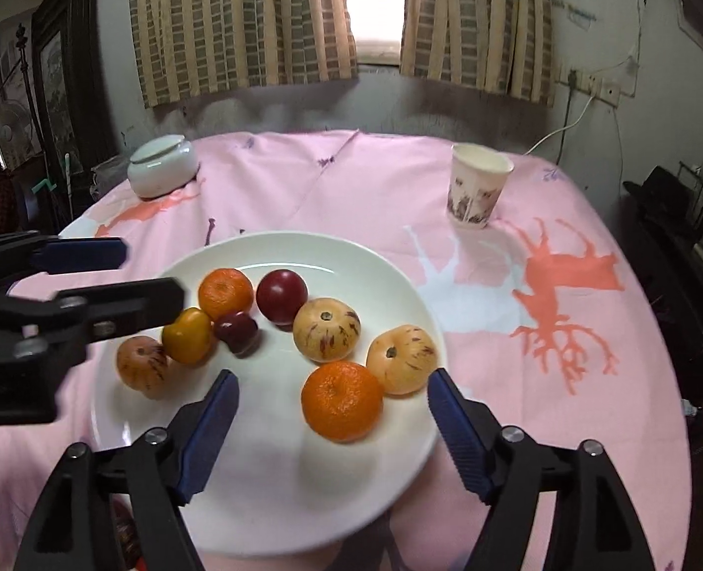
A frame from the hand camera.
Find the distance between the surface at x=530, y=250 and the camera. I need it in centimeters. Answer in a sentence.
Seen from the camera, the surface at x=530, y=250 lies at a depth of 28.6 centimeters.
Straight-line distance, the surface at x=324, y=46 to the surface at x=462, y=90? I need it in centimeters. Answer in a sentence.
The 3D distance between the surface at x=324, y=46 and the surface at x=462, y=90 comes to 45.1 centimeters.
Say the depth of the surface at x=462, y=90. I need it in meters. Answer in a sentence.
The camera is separated from the surface at x=462, y=90 by 0.786 meters.
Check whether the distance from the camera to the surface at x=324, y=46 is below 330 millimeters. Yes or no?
No
